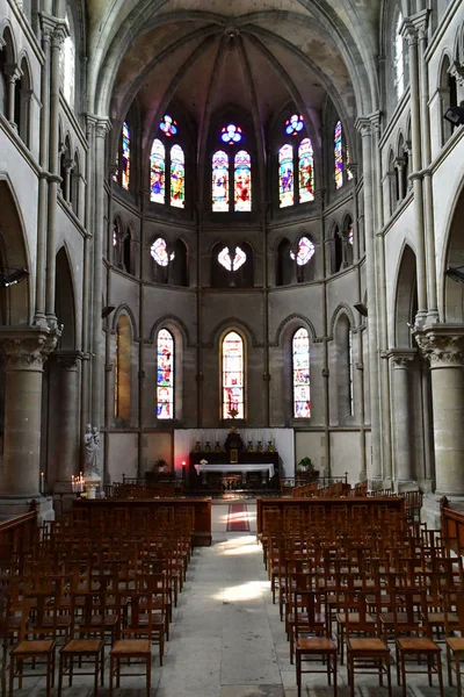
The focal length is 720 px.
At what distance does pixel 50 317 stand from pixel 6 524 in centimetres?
692

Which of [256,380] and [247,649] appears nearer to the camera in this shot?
[247,649]

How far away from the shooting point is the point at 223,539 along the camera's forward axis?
2038cm

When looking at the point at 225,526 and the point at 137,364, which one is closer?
the point at 225,526

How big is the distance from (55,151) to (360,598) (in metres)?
17.2

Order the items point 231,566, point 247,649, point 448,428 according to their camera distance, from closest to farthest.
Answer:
point 247,649, point 231,566, point 448,428

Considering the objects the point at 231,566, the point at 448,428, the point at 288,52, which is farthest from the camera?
the point at 288,52

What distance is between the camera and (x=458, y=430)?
64.8 ft

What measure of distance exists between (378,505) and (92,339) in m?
13.0

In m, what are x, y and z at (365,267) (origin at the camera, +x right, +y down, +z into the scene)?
(5.45, -3.28, 29.16)

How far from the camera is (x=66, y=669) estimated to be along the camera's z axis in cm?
849

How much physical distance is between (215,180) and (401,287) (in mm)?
18127

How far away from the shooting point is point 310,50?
34562mm

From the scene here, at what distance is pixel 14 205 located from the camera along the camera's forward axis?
18.2 m

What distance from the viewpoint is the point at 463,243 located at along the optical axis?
19562mm

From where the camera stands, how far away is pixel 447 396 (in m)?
19.9

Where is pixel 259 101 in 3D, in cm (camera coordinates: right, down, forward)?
(150, -1355, 3941)

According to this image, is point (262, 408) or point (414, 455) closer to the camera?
point (414, 455)

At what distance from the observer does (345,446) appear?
34.7 metres

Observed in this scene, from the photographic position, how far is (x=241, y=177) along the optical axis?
40531mm

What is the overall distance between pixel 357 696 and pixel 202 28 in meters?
33.3

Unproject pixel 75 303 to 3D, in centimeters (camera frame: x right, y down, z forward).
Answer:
(-562, -161, 2581)

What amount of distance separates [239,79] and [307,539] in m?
31.5
